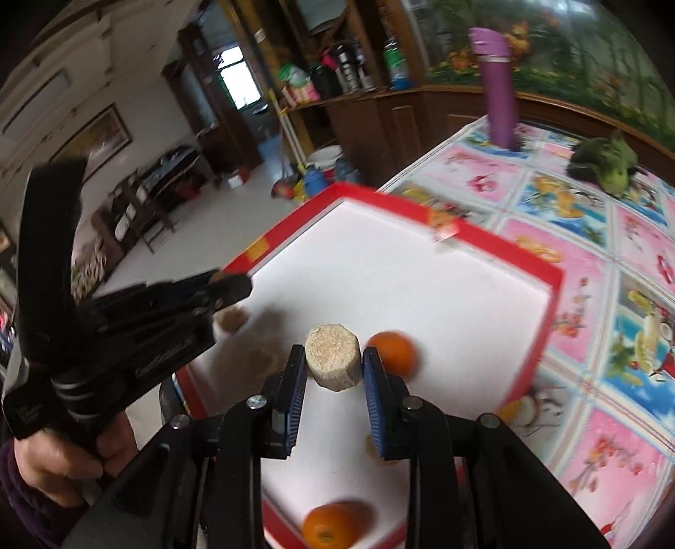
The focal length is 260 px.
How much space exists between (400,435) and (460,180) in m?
0.319

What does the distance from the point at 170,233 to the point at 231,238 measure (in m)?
1.385

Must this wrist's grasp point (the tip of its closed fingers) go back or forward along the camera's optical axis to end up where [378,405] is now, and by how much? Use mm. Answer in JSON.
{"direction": "back", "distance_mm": 51}

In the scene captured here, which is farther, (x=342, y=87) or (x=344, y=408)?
(x=342, y=87)

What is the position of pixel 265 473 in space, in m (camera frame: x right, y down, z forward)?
(-0.045, 0.123, 0.134)

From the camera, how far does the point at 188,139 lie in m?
3.498

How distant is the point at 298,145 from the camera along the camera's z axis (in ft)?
5.822

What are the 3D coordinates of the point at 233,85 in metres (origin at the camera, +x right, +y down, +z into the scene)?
(-1.906, -3.782, 3.561)

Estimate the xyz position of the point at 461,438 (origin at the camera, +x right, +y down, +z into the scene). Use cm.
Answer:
(3.9, 4.7, 6.3)

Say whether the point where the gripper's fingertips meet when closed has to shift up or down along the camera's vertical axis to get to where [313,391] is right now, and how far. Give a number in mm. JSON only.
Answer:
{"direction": "down", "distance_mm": 34}

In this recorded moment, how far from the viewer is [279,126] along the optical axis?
70.24 inches

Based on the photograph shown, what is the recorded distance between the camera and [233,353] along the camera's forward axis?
0.203 meters

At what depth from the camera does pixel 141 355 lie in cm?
6.5

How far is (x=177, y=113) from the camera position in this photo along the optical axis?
3130 mm

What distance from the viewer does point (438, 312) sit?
0.581 ft

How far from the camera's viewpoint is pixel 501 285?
0.173 m

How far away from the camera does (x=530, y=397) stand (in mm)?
118

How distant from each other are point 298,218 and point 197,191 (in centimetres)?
390.5

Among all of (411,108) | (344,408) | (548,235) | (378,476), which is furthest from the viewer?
(411,108)

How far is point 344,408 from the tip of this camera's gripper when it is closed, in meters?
0.046

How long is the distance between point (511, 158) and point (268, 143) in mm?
3975

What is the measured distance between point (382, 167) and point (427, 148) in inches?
11.76

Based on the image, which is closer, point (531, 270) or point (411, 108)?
point (531, 270)

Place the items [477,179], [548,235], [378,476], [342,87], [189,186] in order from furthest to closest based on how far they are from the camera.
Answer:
1. [189,186]
2. [342,87]
3. [477,179]
4. [548,235]
5. [378,476]

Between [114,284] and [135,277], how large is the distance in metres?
0.630

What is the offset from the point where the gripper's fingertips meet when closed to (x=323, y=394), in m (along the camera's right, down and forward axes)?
(-0.008, 0.035, 0.031)

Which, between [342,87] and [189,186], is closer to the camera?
[342,87]
